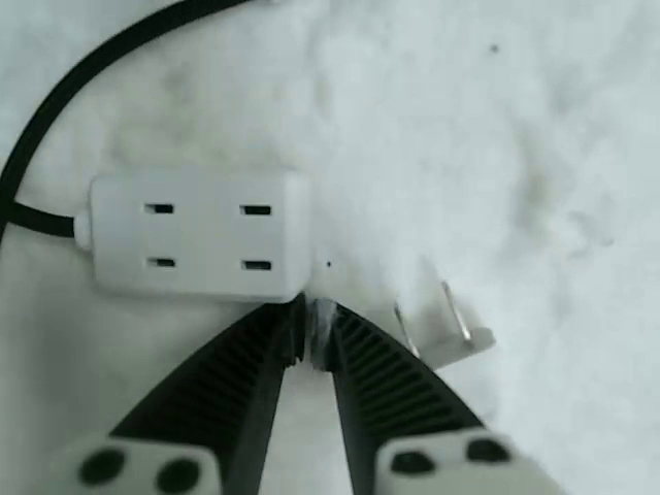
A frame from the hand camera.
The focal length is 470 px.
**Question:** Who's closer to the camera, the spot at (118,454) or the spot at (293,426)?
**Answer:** That would be the spot at (118,454).

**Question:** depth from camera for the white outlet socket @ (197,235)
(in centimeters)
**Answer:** The white outlet socket @ (197,235) sits about 12.7 cm away.

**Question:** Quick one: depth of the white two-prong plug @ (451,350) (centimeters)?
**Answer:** It's about 12.4 cm away.

